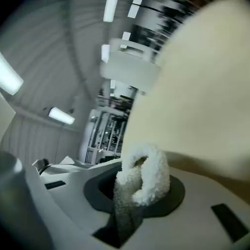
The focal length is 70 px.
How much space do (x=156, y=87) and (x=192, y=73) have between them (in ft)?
0.62

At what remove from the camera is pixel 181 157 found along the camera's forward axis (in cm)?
8.4

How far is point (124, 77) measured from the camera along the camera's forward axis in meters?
0.29

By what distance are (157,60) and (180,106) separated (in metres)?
0.28

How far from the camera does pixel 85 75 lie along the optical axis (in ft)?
8.45

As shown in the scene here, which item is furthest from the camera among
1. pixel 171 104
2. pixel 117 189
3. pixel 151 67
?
pixel 151 67

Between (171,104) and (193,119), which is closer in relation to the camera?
(193,119)

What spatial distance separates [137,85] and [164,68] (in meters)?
0.14

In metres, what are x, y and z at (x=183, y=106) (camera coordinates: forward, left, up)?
(0.105, -0.103, 0.034)

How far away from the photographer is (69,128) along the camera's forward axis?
2.68 m

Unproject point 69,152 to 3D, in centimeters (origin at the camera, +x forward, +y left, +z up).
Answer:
(281.1, 247.9, -115.8)

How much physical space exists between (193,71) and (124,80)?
280 mm

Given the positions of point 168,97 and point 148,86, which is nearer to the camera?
point 168,97

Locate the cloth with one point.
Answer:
[142, 180]

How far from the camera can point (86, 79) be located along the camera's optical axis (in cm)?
272.1

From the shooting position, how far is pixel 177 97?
0.12 meters

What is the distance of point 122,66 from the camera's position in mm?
252

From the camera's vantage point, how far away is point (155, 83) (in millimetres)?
269
